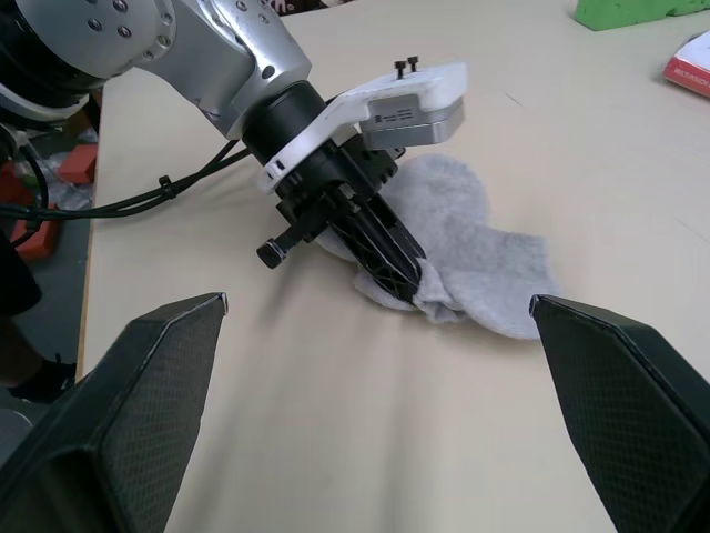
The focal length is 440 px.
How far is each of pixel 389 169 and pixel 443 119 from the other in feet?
0.186

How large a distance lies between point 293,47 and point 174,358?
0.630 ft

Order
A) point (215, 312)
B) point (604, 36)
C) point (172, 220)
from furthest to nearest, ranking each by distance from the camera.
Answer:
point (604, 36)
point (172, 220)
point (215, 312)

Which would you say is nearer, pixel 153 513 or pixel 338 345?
pixel 153 513

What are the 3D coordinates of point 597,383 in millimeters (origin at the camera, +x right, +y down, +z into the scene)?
(43, 21, 76)

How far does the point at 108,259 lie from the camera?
0.304 m

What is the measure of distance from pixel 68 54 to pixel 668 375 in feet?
0.793

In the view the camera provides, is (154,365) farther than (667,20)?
No

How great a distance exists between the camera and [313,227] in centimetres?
22.3

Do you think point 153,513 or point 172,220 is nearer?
point 153,513

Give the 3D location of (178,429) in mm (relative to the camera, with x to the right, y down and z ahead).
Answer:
(-30, 29, 74)

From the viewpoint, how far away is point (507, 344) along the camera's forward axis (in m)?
0.214

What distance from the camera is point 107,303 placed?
0.911 ft

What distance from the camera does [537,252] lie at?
0.240m

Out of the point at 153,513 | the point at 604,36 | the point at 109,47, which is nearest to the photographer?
the point at 153,513

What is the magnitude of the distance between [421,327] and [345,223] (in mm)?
68

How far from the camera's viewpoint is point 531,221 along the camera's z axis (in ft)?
0.870

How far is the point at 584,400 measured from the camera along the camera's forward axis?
0.265 feet

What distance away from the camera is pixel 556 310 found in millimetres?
93

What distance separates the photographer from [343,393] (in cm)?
21.5

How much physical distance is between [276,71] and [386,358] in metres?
0.152

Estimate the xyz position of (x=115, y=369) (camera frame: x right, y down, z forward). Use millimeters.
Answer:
(-35, 16, 63)

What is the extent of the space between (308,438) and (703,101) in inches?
15.77
